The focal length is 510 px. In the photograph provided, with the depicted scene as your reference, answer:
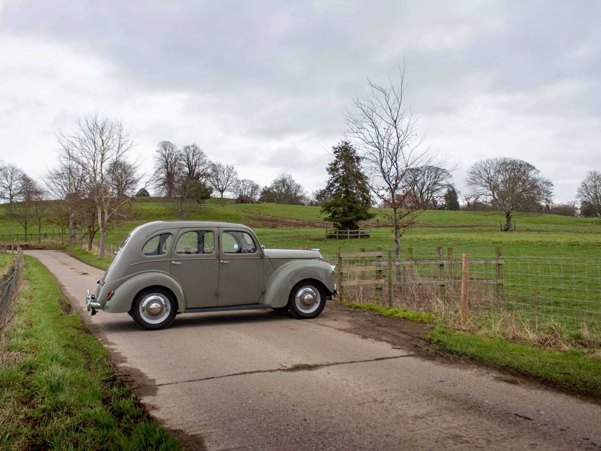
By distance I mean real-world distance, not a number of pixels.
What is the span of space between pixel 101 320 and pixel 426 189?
1099cm

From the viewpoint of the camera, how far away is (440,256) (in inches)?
525

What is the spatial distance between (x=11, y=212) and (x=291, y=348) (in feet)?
208

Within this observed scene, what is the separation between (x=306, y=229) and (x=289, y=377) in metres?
59.1

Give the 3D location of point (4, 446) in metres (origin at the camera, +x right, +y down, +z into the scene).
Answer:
(-2.19, 1.63, 3.68)

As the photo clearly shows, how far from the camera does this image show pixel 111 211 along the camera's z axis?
3834cm

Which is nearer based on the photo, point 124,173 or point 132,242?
point 132,242

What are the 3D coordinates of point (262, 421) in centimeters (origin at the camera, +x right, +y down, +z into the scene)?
(-33, 171, 443)

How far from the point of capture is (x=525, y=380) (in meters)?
5.80

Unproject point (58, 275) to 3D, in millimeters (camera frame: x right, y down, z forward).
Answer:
(-10546, 2191, 21821)

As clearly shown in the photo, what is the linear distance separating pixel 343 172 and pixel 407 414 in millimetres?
42697

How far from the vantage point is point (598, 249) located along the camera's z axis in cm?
3369

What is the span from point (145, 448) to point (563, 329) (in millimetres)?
6439

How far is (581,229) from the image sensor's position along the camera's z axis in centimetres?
6247

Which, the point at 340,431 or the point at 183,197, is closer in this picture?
the point at 340,431

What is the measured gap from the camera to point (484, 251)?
33879 millimetres

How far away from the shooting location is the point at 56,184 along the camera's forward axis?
4290cm

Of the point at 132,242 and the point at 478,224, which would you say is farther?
the point at 478,224

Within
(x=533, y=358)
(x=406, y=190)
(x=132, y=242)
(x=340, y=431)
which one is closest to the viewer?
(x=340, y=431)

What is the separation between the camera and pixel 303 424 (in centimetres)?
435

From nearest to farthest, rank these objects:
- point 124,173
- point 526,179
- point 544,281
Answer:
point 544,281
point 124,173
point 526,179

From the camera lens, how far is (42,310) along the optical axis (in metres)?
10.5

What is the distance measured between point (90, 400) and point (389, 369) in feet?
11.2
